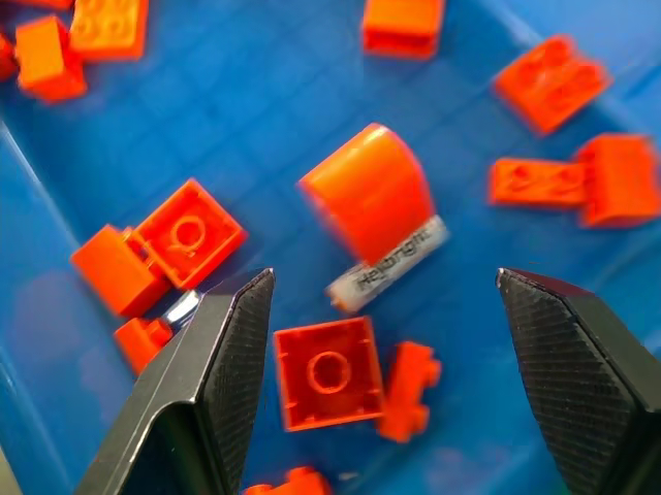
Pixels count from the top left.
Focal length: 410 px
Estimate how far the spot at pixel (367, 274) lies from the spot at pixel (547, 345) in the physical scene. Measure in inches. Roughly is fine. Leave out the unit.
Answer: 3
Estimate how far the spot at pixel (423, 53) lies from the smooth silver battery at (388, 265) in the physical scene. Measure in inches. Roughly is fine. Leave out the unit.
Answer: 4
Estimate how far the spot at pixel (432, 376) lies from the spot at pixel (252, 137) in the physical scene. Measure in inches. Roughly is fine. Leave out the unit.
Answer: 5
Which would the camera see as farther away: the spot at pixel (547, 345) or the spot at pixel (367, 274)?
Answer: spot at pixel (367, 274)
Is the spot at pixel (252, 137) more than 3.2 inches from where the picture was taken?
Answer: yep
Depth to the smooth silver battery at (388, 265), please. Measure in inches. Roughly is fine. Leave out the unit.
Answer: 6
